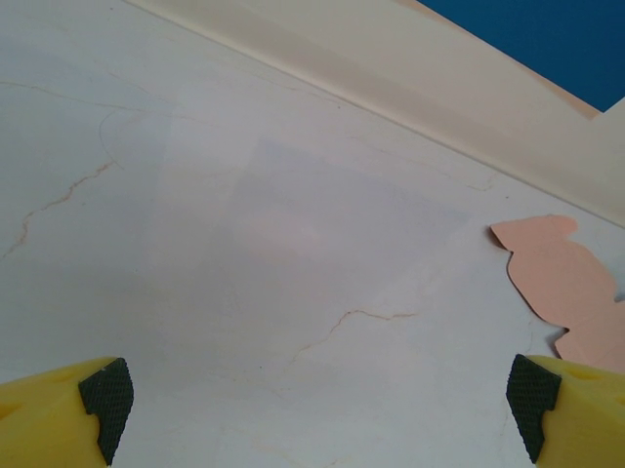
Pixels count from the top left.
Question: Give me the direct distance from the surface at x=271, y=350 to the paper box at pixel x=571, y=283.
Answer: around 16.7 inches

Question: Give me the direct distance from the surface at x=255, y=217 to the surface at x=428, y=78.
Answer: around 12.7 inches

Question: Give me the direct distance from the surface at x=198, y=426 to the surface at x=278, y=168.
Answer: around 8.8 inches

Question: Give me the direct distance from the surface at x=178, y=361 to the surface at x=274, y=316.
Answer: around 2.8 inches

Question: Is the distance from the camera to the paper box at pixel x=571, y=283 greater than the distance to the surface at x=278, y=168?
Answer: yep

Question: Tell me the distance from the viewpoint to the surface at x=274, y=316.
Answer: around 10.6 inches

